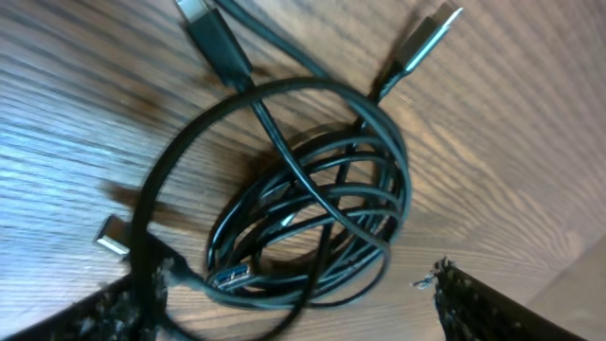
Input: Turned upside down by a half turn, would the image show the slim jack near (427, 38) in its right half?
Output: no
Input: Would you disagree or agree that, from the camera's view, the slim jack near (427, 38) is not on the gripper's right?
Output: disagree
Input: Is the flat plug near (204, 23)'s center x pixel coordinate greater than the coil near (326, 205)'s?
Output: no
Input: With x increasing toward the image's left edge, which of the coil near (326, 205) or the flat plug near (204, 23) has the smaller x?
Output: the coil
